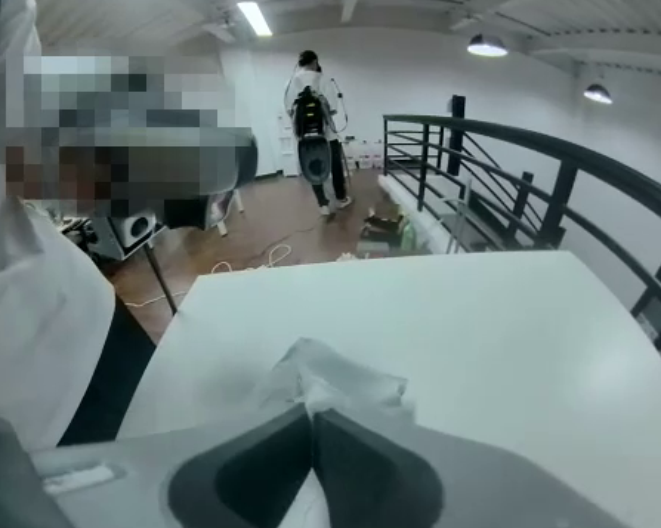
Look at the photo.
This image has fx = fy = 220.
Query: Find the distance between the surface at column 188, row 179 and the camera. Measure in m.
Result: 0.09 m
Query: Next, the distance between the surface at column 321, row 228 and the surface at column 226, row 411. Measure in m.
Result: 2.25 m
Query: What's the camera's distance to the surface at column 346, row 266? Measure in m.
Result: 0.39 m
Query: Which one is less deep in the scene, the surface at column 226, row 411 or the surface at column 272, row 256?
Result: the surface at column 226, row 411
Query: depth from camera for the surface at column 253, row 210
Measure in m.
Result: 3.00 m
Query: Say whether the surface at column 321, row 228 is located less than 5 m from the camera that shot this. Return a boolean.
Result: true
Query: distance from camera to the surface at column 419, row 213? Measure in m.
Result: 2.17 m
